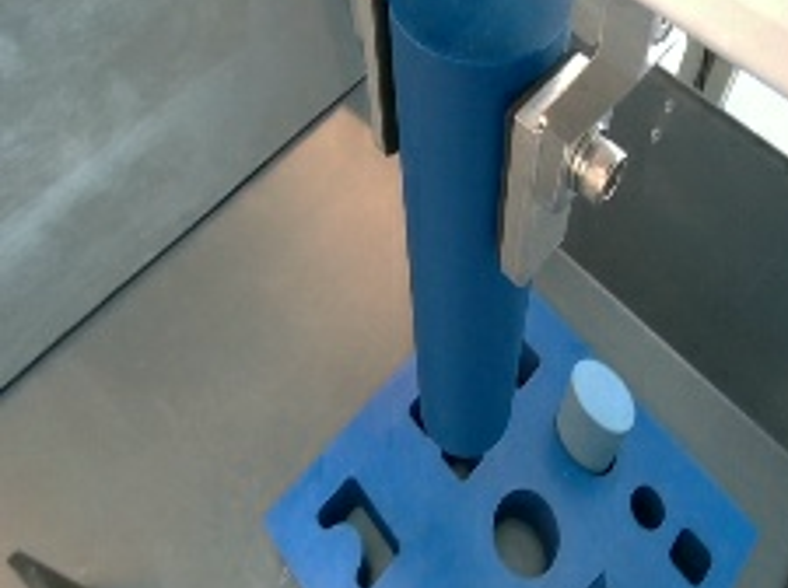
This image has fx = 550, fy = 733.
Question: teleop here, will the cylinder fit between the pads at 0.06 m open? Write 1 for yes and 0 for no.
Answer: 1

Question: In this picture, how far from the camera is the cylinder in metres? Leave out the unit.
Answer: 0.332

